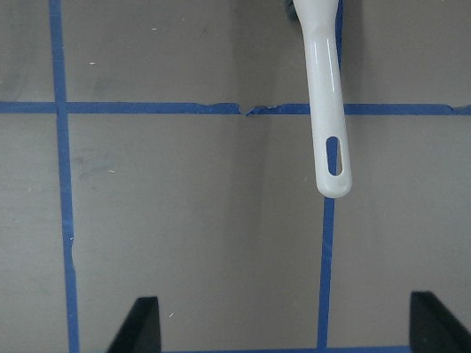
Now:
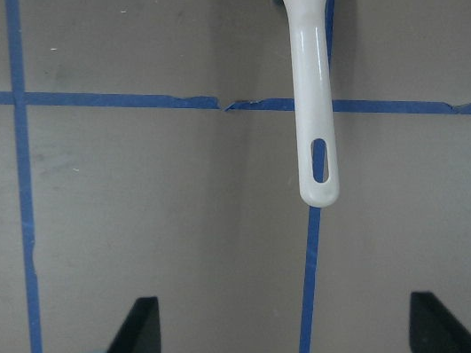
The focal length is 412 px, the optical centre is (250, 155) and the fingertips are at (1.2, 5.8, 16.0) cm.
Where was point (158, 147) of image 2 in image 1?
[185, 150]
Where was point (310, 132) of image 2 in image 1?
[325, 131]
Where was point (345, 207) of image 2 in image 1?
[357, 202]
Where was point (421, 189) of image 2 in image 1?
[427, 185]
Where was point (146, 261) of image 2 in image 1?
[175, 255]
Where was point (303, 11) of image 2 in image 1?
[316, 24]
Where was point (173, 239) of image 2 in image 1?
[199, 234]
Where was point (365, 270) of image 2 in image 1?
[377, 261]
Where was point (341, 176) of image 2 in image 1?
[353, 170]
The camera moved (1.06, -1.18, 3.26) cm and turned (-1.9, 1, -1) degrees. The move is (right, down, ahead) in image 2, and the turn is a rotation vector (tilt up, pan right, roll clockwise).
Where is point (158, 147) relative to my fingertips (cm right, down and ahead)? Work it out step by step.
Same point in image 1: (185, 150)
Lens distortion: small
Corrected for the turn = (185, 150) rotated by (1.9, -1, 1) degrees = (178, 135)
Disparity in x = 178 - 158 = 20 px
Pixels from centre = 178 - 250 = -72 px
Depth = (focal length * move right - pixels from centre * move ahead) / disparity = (412 * 1.06 - (-72) * 3.26) / 20 = (436.72 - (-234.72)) / 20 = 671.44 / 20 = 33.6 cm
Right of the camera = (x - centre x) * depth / focal length = (158 - 250) * 33.6 / 412 = -7.5 cm
Down from the camera = (y - centre y) * depth / focal length = (147 - 155) * 33.6 / 412 = -0.7 cm
From the fingertips = (right, down, depth) - fingertips = (-7.5, -0.7, 33.6) - (1.2, 5.8, 16.0) = (-8.7, -6.5, 17.6) cm
Would closing now pinch that exact spot? no
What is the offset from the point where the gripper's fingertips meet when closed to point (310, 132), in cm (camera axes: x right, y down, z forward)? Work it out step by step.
Same point in image 1: (325, 131)
Lens distortion: small, but there's too little parallax to triangulate reliably
Depth: about 25.8 cm
Right of the camera = (x - centre x) * depth / focal length = (310 - 250) * 25.8 / 412 = 3.8 cm
Down from the camera = (y - centre y) * depth / focal length = (132 - 155) * 25.8 / 412 = -1.4 cm
From the fingertips = (right, down, depth) - fingertips = (3.8, -1.4, 25.8) - (1.2, 5.8, 16.0) = (2.6, -7.2, 9.8) cm
Would closing now pinch that exact spot? no
